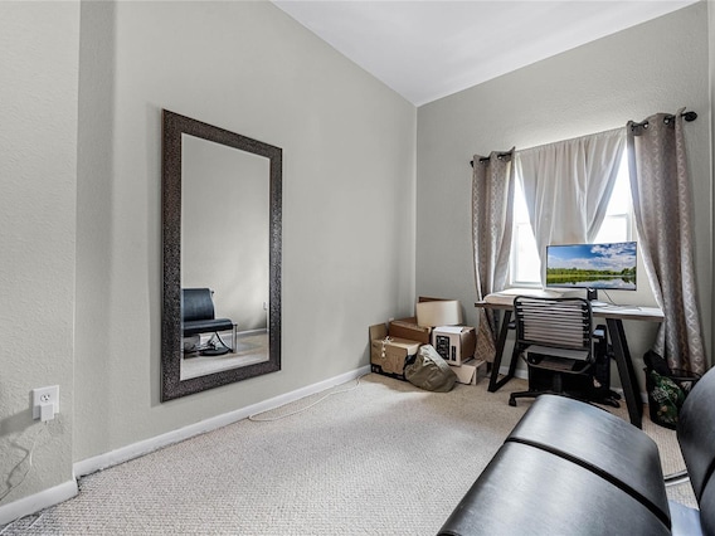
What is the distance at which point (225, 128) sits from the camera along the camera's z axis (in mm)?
2180

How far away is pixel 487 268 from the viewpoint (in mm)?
3223

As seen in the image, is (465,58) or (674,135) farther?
(465,58)

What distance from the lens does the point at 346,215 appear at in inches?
120

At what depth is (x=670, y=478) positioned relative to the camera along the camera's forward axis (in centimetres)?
101

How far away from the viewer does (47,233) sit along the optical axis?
1463mm

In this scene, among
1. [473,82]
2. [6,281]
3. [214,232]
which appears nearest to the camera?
[6,281]

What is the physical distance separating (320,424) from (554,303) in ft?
5.72

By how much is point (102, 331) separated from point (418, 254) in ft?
9.68

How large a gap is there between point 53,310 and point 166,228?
2.04ft

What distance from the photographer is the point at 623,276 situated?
239 cm

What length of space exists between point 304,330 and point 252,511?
4.55ft

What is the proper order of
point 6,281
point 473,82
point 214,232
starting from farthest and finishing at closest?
point 473,82 → point 214,232 → point 6,281

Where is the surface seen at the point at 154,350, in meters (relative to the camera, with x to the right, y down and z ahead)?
(-1.11, 0.45, 1.87)

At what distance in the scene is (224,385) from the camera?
218cm

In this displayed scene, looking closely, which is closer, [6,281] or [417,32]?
[6,281]

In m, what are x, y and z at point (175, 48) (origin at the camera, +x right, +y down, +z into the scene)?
(-1.03, -1.25, 1.94)

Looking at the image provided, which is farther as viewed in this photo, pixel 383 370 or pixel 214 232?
pixel 383 370

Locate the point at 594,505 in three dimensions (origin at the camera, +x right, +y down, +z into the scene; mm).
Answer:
(521, 520, 728)

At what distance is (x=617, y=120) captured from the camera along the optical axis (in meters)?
2.64

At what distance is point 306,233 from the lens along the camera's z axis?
2.69m

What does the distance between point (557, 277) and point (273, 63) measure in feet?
8.91

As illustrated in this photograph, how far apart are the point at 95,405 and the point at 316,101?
250 cm
